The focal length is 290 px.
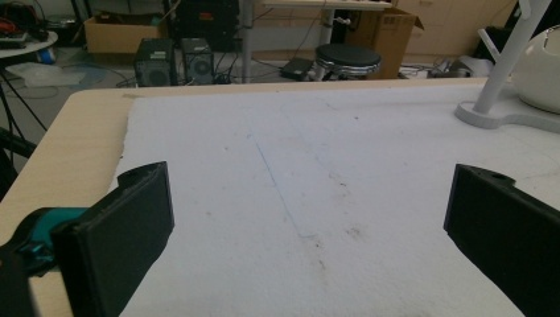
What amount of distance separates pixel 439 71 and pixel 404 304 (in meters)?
2.980

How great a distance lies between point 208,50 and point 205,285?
1.569m

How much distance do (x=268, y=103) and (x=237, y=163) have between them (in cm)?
14.2

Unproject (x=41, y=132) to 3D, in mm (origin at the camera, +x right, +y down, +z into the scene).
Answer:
(-1213, -132, 1445)

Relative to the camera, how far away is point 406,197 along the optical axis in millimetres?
262

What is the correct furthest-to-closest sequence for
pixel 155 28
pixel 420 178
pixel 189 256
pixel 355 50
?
pixel 155 28
pixel 355 50
pixel 420 178
pixel 189 256

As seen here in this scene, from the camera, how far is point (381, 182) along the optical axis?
0.904ft

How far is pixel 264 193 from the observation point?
0.250 metres

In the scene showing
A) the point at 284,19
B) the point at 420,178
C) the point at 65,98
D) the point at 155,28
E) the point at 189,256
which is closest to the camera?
the point at 189,256

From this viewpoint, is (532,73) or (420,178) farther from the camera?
(532,73)

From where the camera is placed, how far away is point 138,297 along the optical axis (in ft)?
0.549

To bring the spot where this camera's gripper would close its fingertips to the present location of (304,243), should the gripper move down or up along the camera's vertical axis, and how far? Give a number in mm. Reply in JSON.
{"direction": "down", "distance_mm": 55}

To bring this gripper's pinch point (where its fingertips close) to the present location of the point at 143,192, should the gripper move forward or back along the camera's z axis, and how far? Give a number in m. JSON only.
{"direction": "back", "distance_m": 0.040}

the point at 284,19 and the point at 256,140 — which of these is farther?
the point at 284,19

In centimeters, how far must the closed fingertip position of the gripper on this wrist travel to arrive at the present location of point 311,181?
15.7

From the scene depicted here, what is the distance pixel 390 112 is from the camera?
406 millimetres

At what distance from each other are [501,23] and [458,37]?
43.1 centimetres

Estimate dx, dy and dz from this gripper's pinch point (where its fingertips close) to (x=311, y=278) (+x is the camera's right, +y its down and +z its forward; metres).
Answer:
(0.011, 0.071, 0.074)

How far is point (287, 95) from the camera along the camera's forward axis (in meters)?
0.422

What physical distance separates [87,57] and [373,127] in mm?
2730

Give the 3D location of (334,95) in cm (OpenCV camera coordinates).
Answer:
(8.3, -9.6, 43.7)

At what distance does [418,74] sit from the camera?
102.08 inches

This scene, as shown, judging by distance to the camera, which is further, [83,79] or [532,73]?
[83,79]

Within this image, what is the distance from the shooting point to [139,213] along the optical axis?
7.1 cm

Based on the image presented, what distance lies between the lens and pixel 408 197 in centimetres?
26.2

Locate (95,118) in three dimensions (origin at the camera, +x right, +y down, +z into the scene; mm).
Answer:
(-235, -52, 363)

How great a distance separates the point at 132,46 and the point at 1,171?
1595 millimetres
